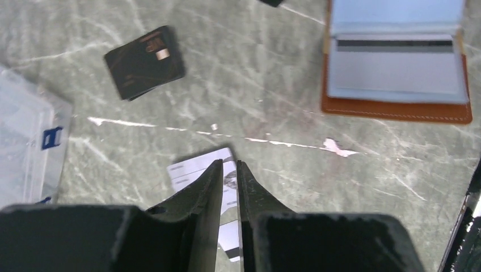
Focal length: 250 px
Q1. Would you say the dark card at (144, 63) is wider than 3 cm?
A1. yes

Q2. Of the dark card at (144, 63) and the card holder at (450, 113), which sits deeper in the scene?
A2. dark card

